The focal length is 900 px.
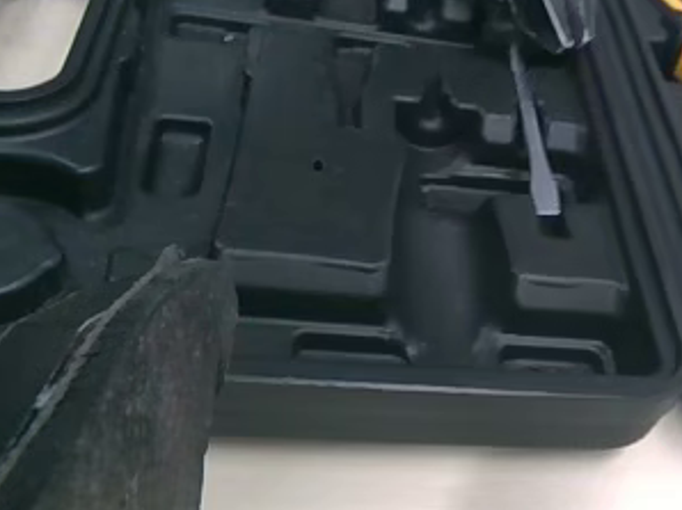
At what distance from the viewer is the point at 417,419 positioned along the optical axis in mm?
186

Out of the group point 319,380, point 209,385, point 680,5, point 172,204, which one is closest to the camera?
point 209,385

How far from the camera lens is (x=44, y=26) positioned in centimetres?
26.7

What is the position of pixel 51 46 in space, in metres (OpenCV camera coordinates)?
(-0.079, -0.058, 0.261)

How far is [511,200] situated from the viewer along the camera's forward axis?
22.6 centimetres

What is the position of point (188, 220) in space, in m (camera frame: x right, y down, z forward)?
(-0.034, -0.008, 0.217)

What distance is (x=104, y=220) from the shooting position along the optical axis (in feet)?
0.706

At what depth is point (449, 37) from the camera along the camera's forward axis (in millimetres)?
277

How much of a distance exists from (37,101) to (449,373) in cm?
11.5

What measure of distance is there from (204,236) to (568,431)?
92 mm

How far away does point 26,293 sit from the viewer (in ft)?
0.647

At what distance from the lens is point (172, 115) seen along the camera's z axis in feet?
0.789

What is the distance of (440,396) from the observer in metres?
0.182

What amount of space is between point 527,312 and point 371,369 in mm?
44

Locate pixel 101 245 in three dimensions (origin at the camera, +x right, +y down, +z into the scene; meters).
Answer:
(-0.051, -0.002, 0.210)

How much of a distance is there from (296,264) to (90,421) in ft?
0.450

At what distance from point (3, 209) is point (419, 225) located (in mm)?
93

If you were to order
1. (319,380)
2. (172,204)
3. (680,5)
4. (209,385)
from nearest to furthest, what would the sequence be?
1. (209,385)
2. (319,380)
3. (172,204)
4. (680,5)

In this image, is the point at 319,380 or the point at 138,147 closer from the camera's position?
the point at 319,380

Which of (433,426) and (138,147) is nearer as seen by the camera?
(433,426)

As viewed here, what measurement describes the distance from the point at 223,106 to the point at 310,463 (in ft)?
0.333

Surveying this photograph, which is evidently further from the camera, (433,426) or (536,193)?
(536,193)

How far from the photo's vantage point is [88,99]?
8.92 inches
